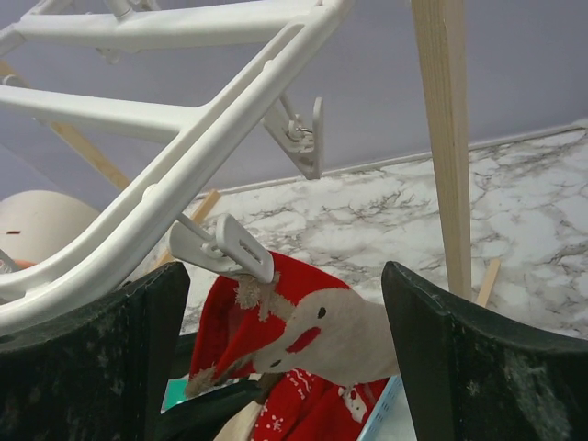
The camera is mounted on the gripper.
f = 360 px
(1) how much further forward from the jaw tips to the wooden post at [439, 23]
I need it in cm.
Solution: Approximately 5.9 cm.
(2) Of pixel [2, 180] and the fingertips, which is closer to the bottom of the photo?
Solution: The fingertips.
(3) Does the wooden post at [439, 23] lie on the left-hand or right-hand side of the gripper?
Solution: Right.
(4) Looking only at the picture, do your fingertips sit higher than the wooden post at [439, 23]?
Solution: No.
